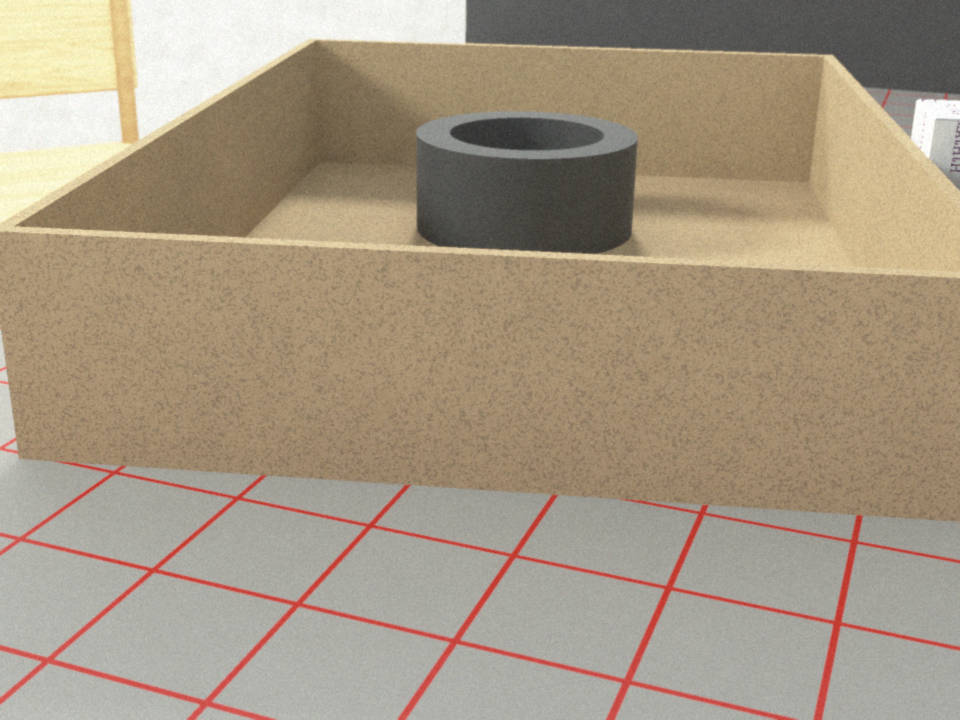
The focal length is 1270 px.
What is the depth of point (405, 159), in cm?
75.6
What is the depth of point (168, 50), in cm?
335.0
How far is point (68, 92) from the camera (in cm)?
199.5
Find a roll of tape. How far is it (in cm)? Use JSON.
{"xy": [525, 183], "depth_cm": 57.6}
